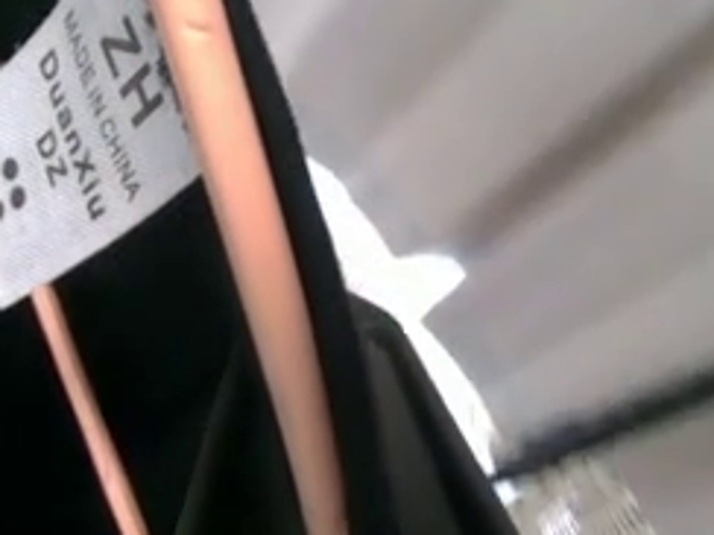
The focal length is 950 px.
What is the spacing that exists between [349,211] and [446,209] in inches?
6.60

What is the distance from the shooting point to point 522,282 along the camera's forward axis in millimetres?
1326

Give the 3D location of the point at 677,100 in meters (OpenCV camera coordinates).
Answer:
(0.340, -0.177, 1.090)

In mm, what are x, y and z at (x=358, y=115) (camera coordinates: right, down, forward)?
(-4, -212, 1368)

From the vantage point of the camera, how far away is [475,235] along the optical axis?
135.0 cm

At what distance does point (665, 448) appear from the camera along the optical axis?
120.5 cm

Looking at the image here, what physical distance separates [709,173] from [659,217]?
8.2 cm

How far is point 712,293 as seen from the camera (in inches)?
44.67

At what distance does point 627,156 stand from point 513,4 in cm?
22.0

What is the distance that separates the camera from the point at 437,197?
1.360 metres

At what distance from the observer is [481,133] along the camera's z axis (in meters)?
1.265

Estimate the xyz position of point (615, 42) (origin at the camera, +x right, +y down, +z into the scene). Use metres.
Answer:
(0.277, -0.244, 1.101)

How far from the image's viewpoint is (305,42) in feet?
4.493

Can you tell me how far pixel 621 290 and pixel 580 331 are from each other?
0.296ft

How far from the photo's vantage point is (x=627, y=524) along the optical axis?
0.867 meters

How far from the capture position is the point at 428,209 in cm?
137.7
